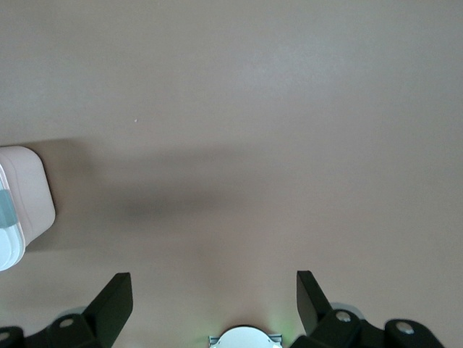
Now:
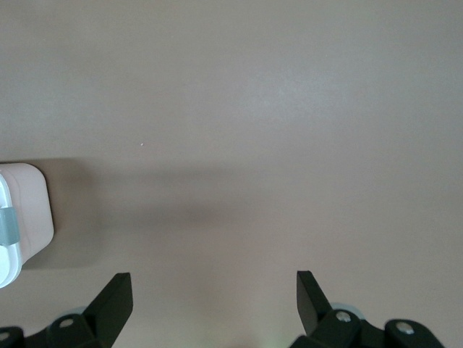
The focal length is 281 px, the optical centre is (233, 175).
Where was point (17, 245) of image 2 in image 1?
[16, 227]
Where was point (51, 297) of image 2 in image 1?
[60, 277]
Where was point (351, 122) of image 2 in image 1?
[350, 86]
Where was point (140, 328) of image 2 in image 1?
[148, 302]
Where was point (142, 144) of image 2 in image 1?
[136, 121]
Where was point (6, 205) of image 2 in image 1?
[1, 188]
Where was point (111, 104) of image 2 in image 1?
[101, 80]
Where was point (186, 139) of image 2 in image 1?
[180, 113]
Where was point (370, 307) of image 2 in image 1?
[373, 272]
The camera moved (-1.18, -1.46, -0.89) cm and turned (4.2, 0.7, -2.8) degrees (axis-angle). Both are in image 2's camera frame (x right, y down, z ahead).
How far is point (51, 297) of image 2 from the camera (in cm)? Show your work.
In image 1: (60, 277)
Lens distortion: small
Corrected for the turn = (60, 277) rotated by (-4.2, -0.7, 2.8) degrees = (45, 293)
Disparity in x = 45 - 51 = -6 px, too small to triangulate
Depth ≈ 67.5 cm
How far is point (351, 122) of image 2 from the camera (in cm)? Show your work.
In image 1: (350, 86)
Lens distortion: small
Corrected for the turn = (350, 86) rotated by (-4.2, -0.7, 2.8) degrees = (347, 114)
Disparity in y = 114 - 122 = -8 px, too small to triangulate
Depth ≈ 57.4 cm
